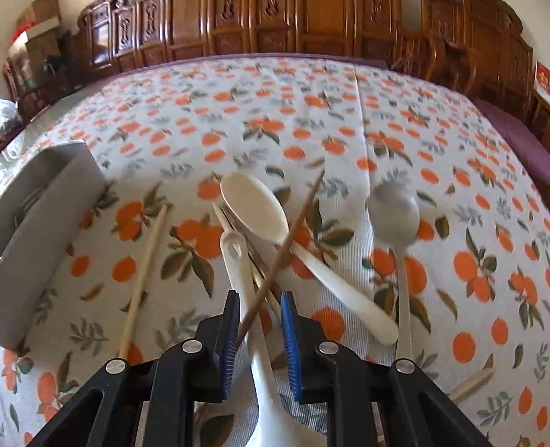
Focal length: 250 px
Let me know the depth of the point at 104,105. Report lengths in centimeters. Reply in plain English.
Approximately 41.3 cm.

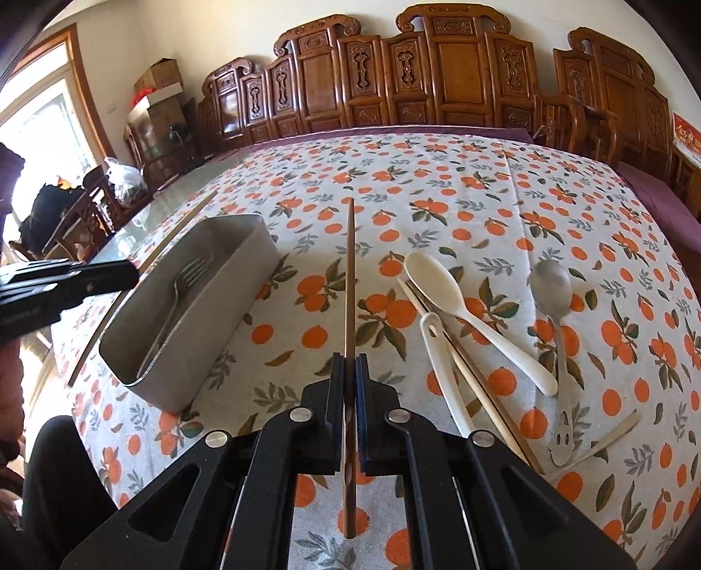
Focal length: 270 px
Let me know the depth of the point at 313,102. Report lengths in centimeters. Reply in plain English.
Approximately 115.3 cm.

